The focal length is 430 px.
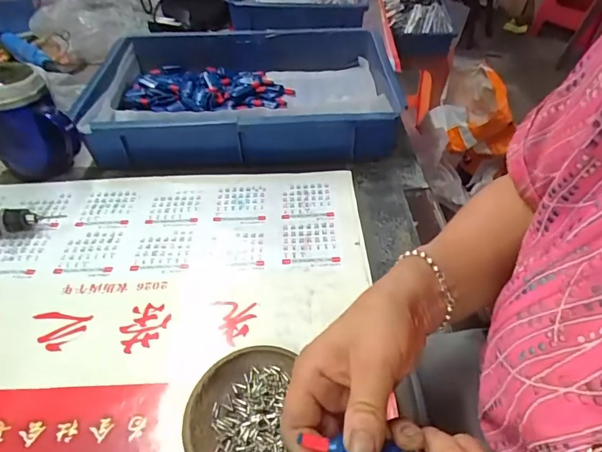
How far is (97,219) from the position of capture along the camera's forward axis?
0.514 metres

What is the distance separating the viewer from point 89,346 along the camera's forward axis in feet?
1.302

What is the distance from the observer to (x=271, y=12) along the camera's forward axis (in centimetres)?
85.8

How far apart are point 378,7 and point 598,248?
105.7 centimetres

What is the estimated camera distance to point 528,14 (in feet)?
7.729

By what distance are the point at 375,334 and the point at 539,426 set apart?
99 mm

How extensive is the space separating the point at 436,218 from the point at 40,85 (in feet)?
1.644

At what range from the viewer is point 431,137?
1.264 meters

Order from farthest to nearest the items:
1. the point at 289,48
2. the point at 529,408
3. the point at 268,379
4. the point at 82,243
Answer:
the point at 289,48 > the point at 82,243 > the point at 268,379 > the point at 529,408

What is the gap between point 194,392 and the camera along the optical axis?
344mm

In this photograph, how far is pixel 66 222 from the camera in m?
0.508

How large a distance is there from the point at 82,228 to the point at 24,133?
0.163 meters

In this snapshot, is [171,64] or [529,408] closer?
[529,408]

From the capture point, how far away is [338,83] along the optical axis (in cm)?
74.4

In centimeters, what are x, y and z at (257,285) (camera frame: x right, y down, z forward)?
(-4.4, 6.0, 44.0)

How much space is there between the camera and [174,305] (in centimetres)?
42.3

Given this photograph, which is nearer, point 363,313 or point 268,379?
point 363,313

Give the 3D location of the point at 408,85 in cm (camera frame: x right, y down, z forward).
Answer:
(37.3, -49.1, 149.5)

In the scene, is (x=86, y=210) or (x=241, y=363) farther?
(x=86, y=210)

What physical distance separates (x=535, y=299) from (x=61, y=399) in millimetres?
370

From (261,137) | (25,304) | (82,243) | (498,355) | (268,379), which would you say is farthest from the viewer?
(261,137)

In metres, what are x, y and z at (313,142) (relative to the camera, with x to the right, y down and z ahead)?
(0.016, -0.111, 0.573)

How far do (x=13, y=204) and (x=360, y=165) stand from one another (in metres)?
0.435
